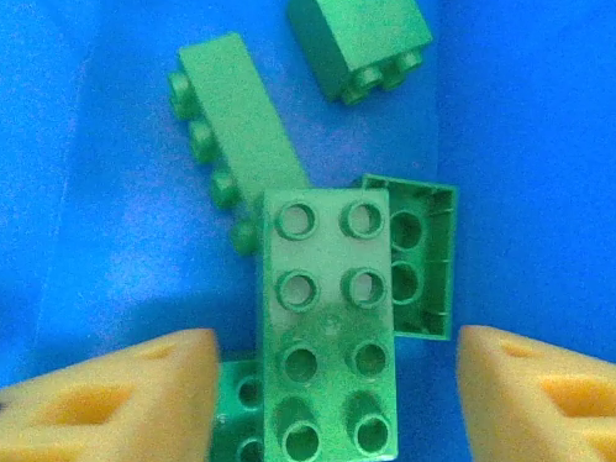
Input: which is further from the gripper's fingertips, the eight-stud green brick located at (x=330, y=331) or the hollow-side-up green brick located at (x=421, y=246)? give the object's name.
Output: the hollow-side-up green brick
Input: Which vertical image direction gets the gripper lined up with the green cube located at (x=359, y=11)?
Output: up
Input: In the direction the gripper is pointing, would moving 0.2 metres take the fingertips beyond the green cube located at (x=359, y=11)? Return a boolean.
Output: true
